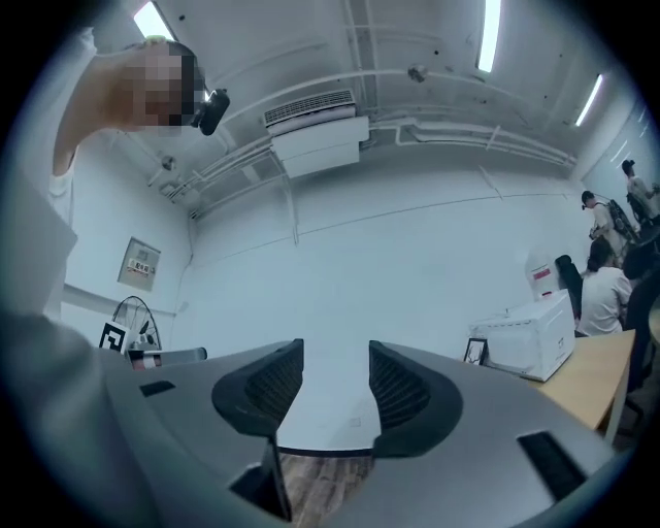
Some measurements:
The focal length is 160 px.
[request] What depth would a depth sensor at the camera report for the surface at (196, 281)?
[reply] 1.70 m
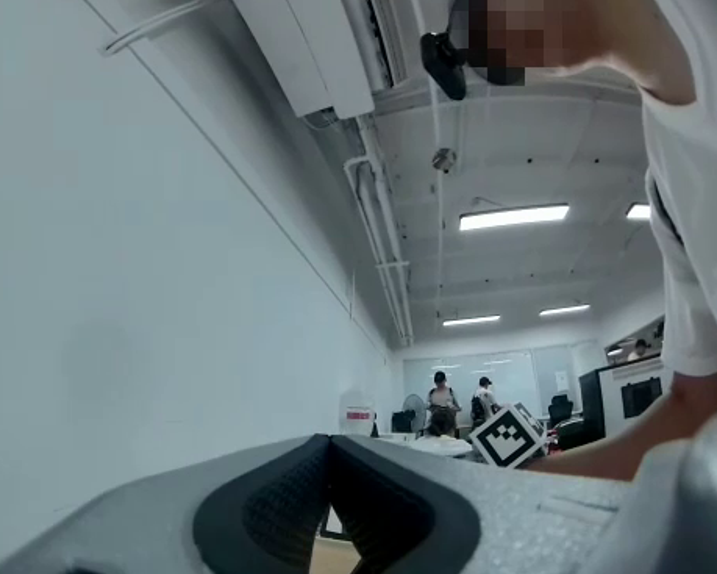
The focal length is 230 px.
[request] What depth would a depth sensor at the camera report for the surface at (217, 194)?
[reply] 0.88 m
